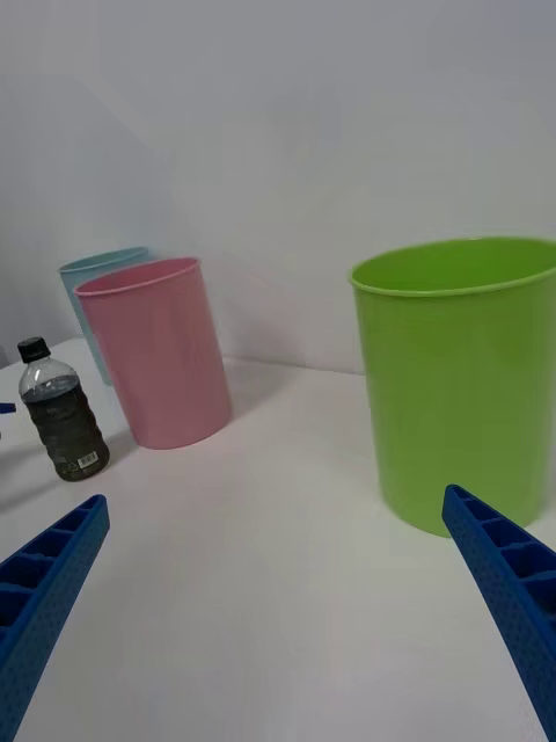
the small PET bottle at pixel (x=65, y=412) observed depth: 51.2 cm
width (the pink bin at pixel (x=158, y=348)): 13.7 cm
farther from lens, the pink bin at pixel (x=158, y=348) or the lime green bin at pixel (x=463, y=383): the pink bin
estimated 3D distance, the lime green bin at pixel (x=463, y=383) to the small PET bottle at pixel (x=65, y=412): 41.9 cm
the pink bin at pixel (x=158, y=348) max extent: 26.0 cm
